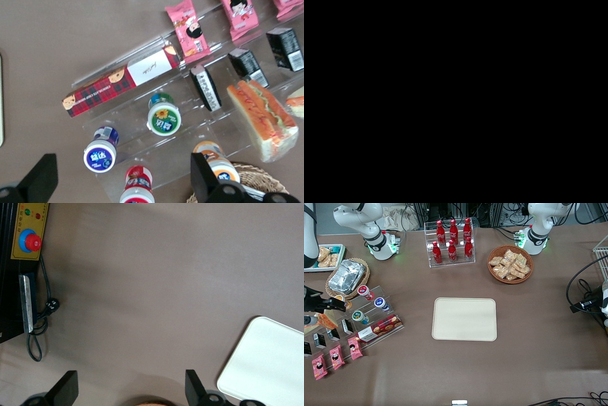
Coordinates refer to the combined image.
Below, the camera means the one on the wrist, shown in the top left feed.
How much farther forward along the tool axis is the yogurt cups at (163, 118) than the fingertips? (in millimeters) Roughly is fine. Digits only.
223
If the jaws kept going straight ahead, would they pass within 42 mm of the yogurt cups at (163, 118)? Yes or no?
No.
